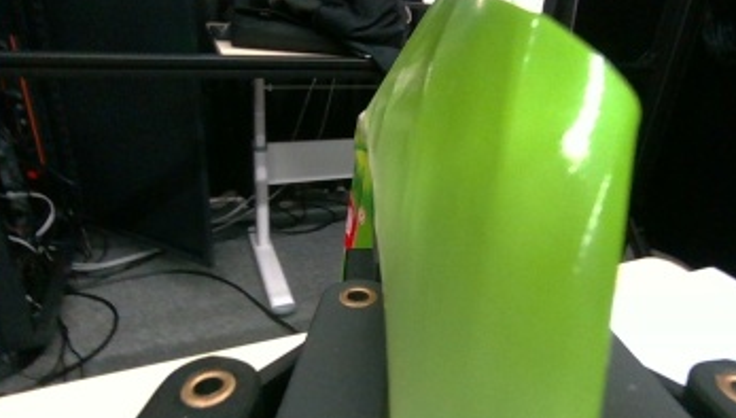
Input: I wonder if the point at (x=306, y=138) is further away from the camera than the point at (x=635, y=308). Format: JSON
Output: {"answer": true}
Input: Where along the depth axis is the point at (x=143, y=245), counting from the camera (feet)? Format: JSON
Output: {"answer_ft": 5.3}
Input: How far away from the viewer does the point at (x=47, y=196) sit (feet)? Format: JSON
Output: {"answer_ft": 4.5}
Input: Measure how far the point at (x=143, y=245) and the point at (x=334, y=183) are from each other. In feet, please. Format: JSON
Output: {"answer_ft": 2.7}
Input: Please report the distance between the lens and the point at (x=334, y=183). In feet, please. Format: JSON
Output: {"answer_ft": 6.8}
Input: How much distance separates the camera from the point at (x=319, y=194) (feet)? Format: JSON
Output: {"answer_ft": 6.8}
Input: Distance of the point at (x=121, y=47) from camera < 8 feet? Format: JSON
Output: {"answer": true}
